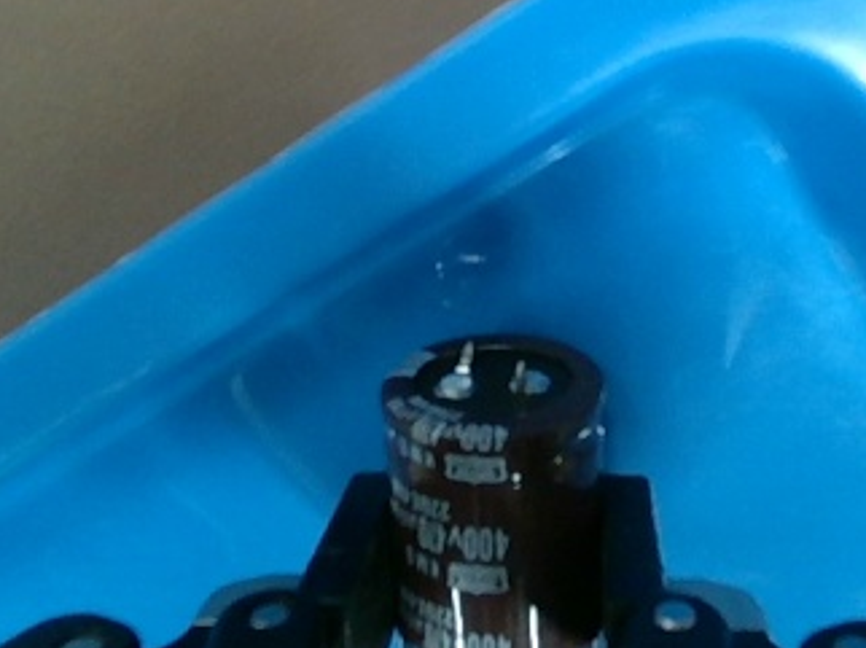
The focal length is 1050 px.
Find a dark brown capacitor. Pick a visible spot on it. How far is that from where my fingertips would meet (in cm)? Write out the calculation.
Where the fingertips would meet: at (497, 572), depth ≈ 16.4 cm
Dark brown capacitor: at (490, 415), depth ≈ 13.0 cm
Ahead = object depth - fingertip depth = 13.0 - 16.4 = -3.4 cm
Right of the fingertips ≈ 0.1 cm
Down from the fingertips ≈ -3.3 cm
Total distance = √(ahead² + right² + down²) = √((-3.4)² + 0.1² + (-3.3)²) = 4.7 cm
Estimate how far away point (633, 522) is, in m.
0.143
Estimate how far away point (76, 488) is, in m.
0.161
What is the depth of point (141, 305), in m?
0.122
